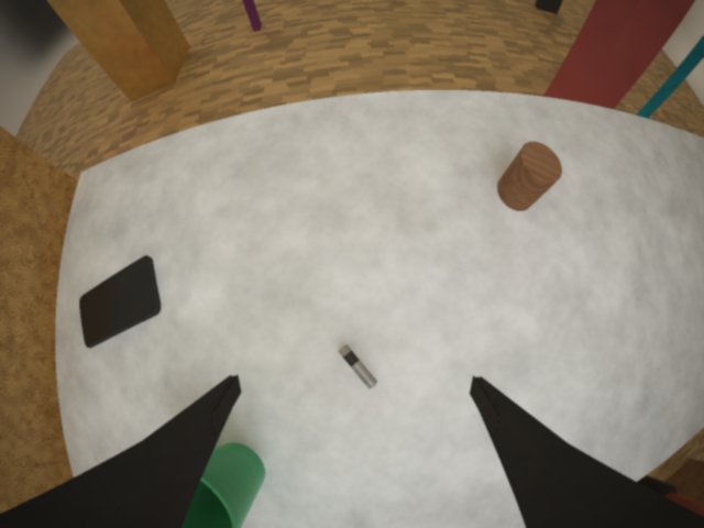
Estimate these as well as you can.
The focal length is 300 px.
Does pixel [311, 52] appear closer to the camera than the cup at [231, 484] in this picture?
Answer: Nope.
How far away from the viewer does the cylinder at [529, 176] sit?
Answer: 23.0 centimeters.
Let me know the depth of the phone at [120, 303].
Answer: 28.1 centimeters.
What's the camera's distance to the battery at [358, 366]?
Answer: 24.9 centimeters.
